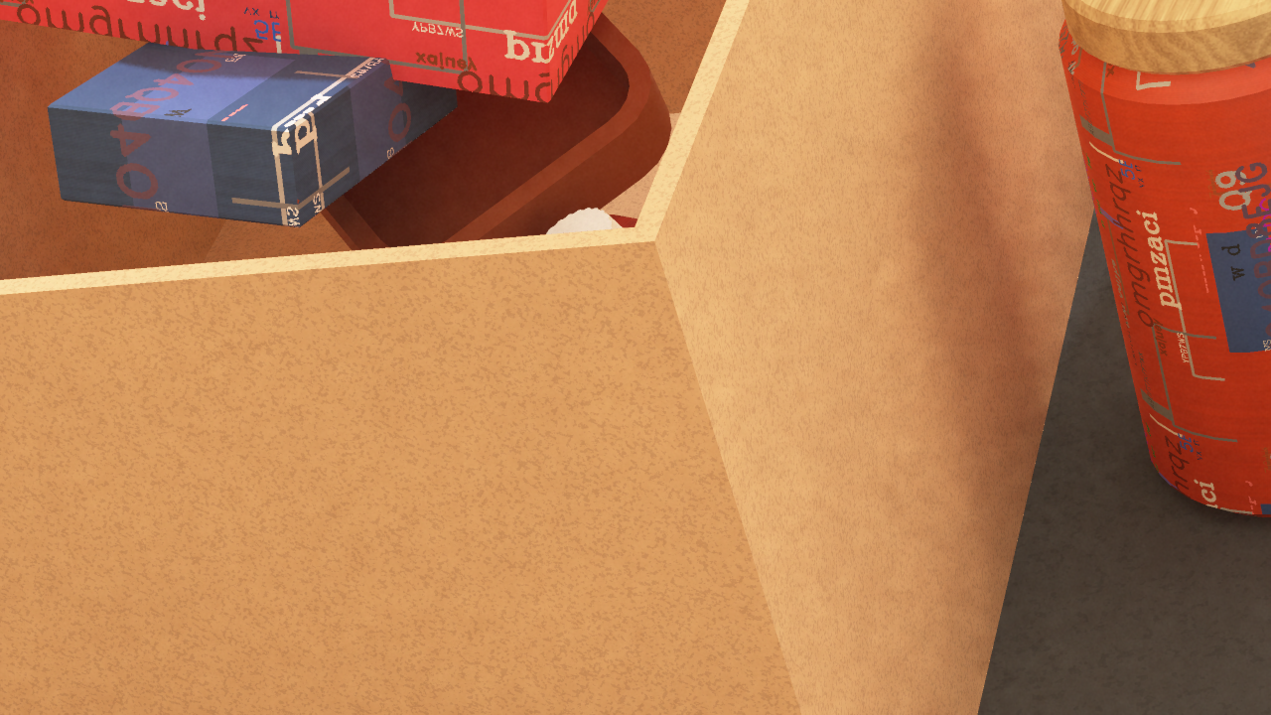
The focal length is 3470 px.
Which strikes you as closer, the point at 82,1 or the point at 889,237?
the point at 889,237

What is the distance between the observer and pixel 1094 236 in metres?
1.010

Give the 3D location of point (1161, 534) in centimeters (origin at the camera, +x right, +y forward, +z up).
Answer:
(13.6, 89.4, -4.6)

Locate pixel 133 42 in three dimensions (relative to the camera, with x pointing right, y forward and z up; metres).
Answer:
(-0.158, 1.090, 0.099)

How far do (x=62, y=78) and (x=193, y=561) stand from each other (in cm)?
34.5

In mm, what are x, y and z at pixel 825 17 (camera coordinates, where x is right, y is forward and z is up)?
(42, 771, 76)

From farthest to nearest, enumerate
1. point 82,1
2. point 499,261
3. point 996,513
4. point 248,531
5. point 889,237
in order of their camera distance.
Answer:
point 82,1, point 996,513, point 889,237, point 248,531, point 499,261

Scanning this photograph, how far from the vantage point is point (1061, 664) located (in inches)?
33.97

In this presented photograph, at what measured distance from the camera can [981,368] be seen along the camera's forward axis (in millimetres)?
883

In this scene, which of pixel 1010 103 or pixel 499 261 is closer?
pixel 499 261

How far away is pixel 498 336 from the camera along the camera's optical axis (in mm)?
677

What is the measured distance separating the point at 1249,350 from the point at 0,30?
386 millimetres

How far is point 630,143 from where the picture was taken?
37.66 inches

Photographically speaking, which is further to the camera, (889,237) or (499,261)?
(889,237)

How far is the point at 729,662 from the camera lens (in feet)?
2.351

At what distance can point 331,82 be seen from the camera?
36.02 inches

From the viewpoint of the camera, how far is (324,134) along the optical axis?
2.961ft

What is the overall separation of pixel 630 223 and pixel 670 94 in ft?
0.520

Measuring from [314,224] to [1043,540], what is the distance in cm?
31.9

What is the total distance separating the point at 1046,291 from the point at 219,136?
0.232 m

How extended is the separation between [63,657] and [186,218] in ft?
1.215

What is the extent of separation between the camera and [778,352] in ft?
2.370

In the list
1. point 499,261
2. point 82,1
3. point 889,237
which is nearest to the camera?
point 499,261
